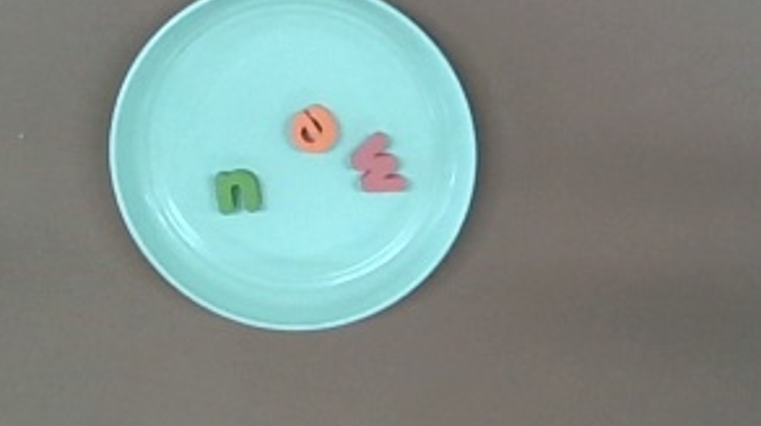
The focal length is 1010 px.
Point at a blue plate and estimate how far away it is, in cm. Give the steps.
Pixel: (294, 248)
Opposite edges: (110, 153), (474, 153)
Size in pixels = 474 - 110 = 364 px
Actual size ≈ 19.7 cm
Distance from the camera = focal length * actual size / size in pixels = 1010 * 19.7 / 364 = 54.7 cm
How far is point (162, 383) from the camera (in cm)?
60.1
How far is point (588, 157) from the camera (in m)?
0.575
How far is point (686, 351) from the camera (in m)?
0.603
